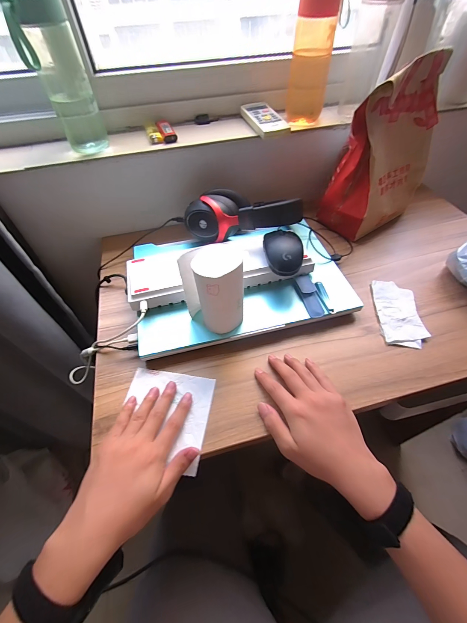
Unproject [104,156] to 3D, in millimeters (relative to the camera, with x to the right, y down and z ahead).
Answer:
(-234, -279, 497)

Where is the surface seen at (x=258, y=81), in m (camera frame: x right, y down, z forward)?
(0.047, -0.438, 0.525)

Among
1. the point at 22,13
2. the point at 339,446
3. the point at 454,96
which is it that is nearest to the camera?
the point at 339,446

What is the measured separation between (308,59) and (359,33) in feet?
0.323

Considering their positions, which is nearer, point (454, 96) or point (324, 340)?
point (324, 340)

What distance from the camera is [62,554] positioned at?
24.8 cm

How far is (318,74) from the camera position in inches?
19.64

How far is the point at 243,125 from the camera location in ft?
1.775

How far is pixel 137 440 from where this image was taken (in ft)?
1.066

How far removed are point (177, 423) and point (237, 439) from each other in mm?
79

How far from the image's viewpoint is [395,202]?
0.569 metres

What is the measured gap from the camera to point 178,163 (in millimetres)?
531

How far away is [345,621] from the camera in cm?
47.3

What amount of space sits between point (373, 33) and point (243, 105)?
9.50 inches

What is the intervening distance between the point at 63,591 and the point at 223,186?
24.00 inches

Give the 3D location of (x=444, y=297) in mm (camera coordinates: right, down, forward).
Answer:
(368, -24, 480)

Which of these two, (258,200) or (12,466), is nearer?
(258,200)

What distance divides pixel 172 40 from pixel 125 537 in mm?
779

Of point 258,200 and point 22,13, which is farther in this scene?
point 258,200

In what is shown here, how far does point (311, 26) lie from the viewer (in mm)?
457

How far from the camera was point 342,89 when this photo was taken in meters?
0.558

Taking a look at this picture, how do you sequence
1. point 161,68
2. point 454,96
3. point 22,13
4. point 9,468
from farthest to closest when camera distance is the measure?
point 9,468, point 454,96, point 161,68, point 22,13

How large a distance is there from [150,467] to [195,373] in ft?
0.438
